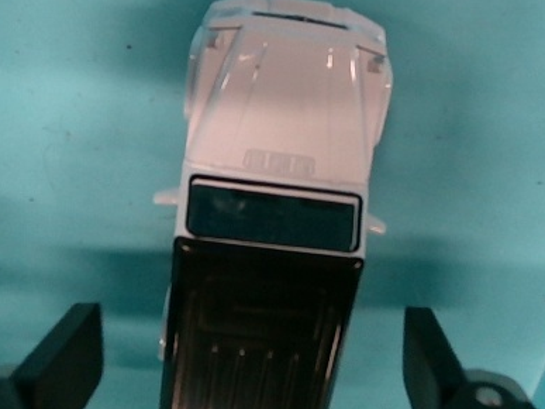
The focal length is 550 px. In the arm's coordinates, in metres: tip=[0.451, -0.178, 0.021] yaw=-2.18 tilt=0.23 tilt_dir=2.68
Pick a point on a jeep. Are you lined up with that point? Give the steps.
Jeep: pixel (276, 250)
Going straight down, the gripper lands at: (257, 323)
Error right in the picture ≈ 0.006 m
Error up in the picture ≈ 0.046 m
Picture right, in the arm's axes = (cos(yaw), sin(yaw)) = (cos(-2.18), sin(-2.18)) = (-0.572, -0.820)
Picture up, in the arm's axes = (-sin(yaw), cos(yaw)) = (0.820, -0.572)
Move = error right * picture right + error up * picture up = 0.006 * (-0.572, -0.820) + 0.046 * (0.820, -0.572) = (0.034, -0.031) m
New position = tip + move = (0.451, -0.178) + (0.034, -0.031) = (0.485, -0.209) m
Length of the move = sqrt(0.034^2 + (-0.031)^2) = 0.046 m
Lined up (within 0.02 m)? 0.046 >= 0.02, so no
